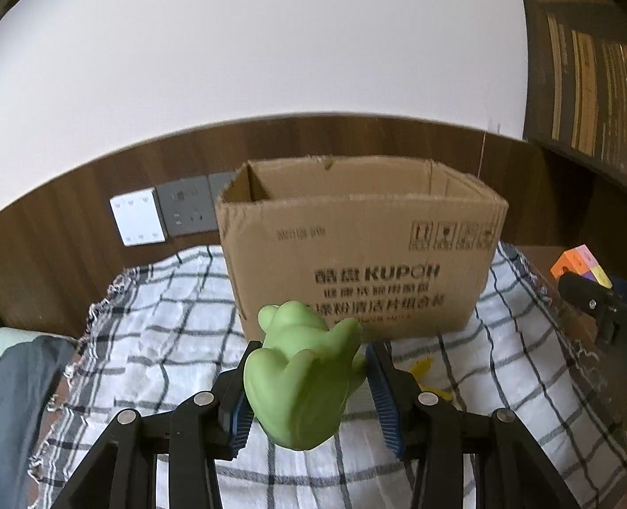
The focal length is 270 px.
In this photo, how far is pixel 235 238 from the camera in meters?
0.18

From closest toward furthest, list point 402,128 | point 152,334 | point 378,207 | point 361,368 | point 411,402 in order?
point 411,402
point 361,368
point 378,207
point 152,334
point 402,128

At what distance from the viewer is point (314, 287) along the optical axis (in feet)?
0.69

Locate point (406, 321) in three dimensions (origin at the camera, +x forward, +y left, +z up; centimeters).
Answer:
(23.8, -8.7, -6.2)

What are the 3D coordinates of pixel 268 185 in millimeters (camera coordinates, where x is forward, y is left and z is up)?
(309, 53, 81)

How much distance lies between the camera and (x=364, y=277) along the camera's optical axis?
8.17 inches

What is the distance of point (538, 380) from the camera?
185 millimetres

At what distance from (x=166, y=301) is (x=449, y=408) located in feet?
1.11

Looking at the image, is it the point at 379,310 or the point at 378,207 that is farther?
the point at 379,310

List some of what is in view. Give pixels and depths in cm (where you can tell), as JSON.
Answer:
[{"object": "yellow strap", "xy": [421, 372], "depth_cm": 20.7}, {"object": "cube", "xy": [578, 267]}, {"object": "green frog toy", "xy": [305, 377], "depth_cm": 7.4}, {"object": "open cardboard box", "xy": [362, 253], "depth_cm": 19.6}]

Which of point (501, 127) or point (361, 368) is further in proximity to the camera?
point (501, 127)

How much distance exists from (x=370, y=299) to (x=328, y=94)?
0.29 meters

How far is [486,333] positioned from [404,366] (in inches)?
4.30

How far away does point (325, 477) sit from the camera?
147mm

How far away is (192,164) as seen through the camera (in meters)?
0.34

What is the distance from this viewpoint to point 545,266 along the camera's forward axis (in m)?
0.38

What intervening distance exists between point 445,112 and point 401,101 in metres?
0.08

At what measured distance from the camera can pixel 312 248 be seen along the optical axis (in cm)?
19.2
